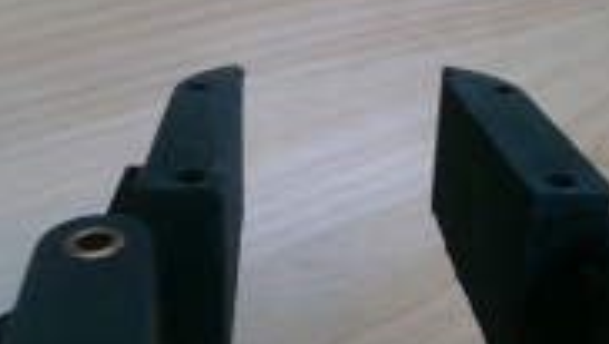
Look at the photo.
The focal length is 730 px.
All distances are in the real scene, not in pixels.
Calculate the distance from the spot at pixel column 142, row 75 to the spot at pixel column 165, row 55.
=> 0.9 cm.
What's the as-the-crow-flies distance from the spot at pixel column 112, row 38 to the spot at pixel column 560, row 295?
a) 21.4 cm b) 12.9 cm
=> b
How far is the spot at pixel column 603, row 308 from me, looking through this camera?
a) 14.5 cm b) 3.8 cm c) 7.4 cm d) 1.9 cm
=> c
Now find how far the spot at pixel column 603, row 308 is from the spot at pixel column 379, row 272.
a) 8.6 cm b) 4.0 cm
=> a
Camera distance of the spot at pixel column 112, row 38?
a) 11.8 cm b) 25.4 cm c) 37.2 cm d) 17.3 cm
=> d
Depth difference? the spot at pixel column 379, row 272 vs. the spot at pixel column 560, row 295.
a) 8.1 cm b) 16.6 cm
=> a
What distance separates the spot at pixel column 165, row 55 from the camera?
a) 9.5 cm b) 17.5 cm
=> b
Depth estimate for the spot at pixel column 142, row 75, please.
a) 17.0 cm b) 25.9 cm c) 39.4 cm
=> a
